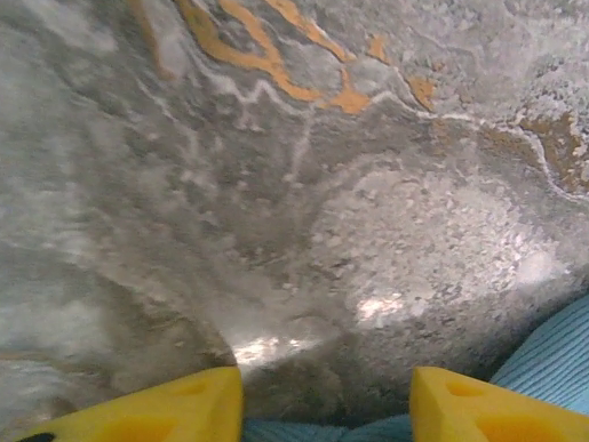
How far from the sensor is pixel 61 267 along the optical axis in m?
0.075

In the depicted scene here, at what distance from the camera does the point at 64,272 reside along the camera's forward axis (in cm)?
7.5

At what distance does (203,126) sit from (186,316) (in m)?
0.035

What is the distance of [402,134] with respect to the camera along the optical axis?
8.7 centimetres

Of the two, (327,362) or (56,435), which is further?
(327,362)

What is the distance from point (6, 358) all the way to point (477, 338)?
10.3 centimetres

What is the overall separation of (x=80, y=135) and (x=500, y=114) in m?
0.080

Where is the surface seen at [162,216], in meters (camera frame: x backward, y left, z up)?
(-0.078, 0.022, 0.001)

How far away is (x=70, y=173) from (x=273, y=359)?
0.053m

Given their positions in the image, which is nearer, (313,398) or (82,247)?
(82,247)

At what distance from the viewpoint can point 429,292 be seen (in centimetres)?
10.3

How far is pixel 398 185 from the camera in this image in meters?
0.091

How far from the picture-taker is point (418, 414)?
0.085m

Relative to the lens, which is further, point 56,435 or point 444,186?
point 444,186

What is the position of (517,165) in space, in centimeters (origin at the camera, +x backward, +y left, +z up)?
(-9.9, -5.1, 1.3)

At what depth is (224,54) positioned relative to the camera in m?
0.072

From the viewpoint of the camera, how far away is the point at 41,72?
0.065 m

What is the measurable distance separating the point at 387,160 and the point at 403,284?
0.029 meters

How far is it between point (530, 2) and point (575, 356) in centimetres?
8.4

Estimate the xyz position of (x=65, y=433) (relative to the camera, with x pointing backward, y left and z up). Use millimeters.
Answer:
(-66, 33, -31)

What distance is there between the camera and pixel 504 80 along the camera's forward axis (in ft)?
0.297
